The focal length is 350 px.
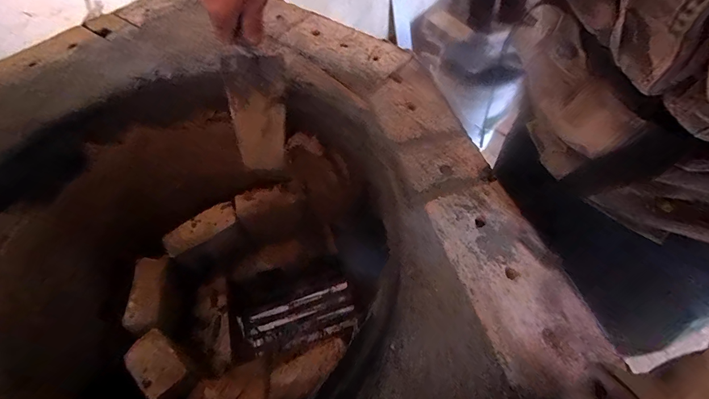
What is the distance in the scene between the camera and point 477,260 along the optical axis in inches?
14.86

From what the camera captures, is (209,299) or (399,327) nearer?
(399,327)

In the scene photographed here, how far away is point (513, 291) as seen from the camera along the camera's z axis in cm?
35.8

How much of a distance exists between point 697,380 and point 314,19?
71.5 cm

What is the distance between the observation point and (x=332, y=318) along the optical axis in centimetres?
68.0

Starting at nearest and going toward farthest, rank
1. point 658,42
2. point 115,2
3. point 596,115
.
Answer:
point 658,42
point 596,115
point 115,2

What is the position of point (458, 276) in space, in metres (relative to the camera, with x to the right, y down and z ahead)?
(0.110, 0.082, 0.368)

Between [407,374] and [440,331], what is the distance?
2.03 inches

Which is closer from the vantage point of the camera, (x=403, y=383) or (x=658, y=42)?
(x=658, y=42)

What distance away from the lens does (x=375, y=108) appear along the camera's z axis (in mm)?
524

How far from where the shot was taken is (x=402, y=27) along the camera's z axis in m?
1.758

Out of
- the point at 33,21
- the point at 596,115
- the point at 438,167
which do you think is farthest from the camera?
the point at 33,21

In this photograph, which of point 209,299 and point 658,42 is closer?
point 658,42

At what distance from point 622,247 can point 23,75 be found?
3.324ft

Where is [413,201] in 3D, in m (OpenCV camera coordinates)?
(0.072, 0.002, 0.424)

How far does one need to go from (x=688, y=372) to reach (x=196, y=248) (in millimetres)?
659

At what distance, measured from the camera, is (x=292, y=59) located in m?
0.604

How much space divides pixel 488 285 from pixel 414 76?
35.3 cm

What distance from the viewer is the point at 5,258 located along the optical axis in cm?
46.5

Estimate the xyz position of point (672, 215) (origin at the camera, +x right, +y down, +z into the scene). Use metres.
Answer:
(0.319, 0.016, 0.348)

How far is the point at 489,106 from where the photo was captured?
4.501 ft

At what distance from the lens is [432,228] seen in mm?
400

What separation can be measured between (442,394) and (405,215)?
0.614ft
